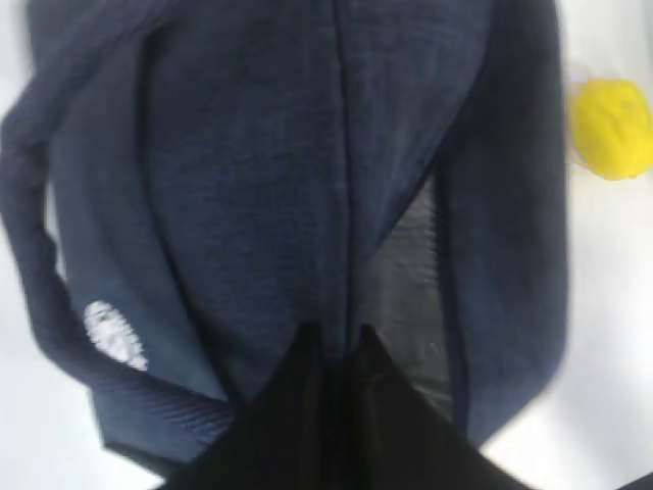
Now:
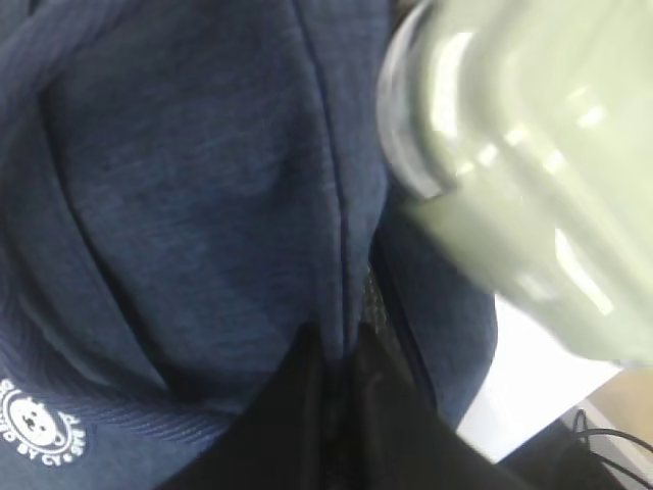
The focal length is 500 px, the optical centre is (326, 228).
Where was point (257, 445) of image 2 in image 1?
on the gripper
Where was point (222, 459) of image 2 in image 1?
on the gripper
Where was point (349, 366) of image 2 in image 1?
on the gripper
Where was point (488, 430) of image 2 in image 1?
[636, 444]
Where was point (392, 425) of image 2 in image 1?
on the gripper
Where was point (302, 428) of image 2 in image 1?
on the gripper
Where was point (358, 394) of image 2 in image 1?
on the gripper
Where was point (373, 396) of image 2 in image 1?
on the gripper
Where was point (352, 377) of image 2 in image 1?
on the gripper
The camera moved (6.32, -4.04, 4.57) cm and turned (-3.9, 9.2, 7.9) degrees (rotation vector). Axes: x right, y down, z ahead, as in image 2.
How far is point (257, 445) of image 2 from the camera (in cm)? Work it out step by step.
In image 1: it moves with the camera, so can't triangulate
Depth ≈ 7.1 cm
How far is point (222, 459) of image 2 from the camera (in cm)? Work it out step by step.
In image 1: it moves with the camera, so can't triangulate
Depth ≈ 6.7 cm
